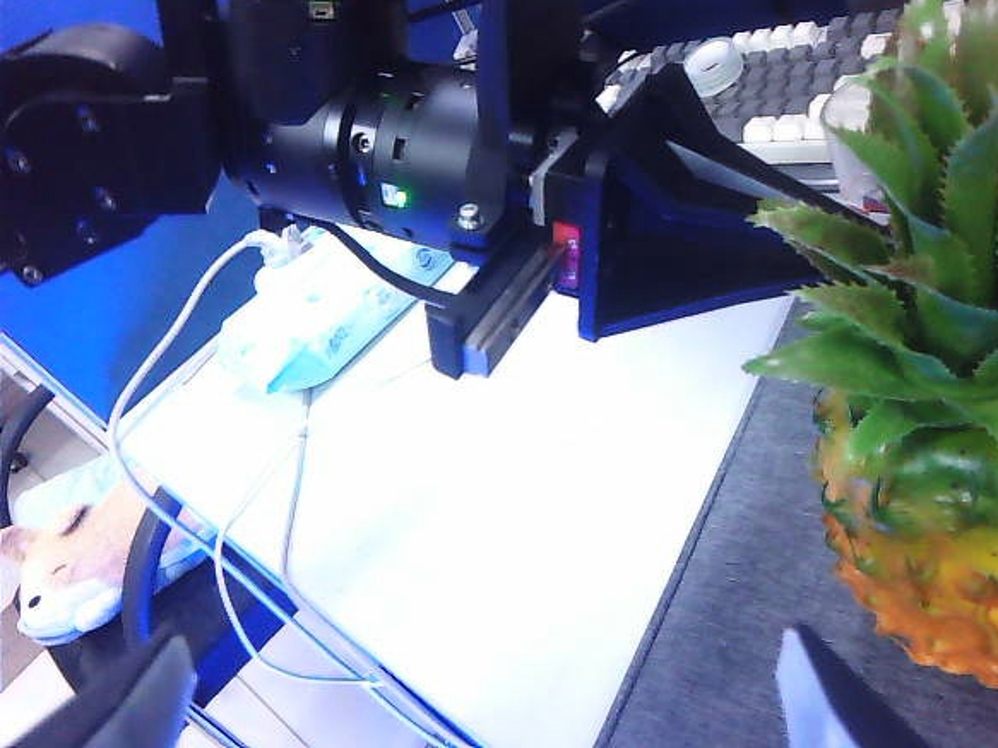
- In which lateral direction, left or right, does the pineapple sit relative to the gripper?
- Looks like right.
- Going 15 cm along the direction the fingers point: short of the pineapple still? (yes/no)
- no
